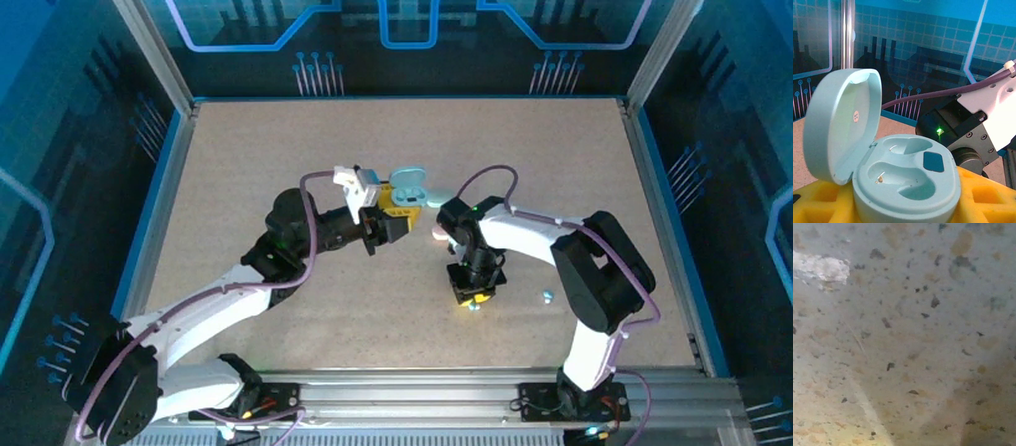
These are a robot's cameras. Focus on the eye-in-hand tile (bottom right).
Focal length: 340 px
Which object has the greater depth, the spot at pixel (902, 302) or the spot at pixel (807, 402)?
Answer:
the spot at pixel (807, 402)
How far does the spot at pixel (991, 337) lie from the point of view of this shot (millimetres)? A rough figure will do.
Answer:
66 mm
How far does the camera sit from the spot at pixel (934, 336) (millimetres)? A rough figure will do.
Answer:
68 mm
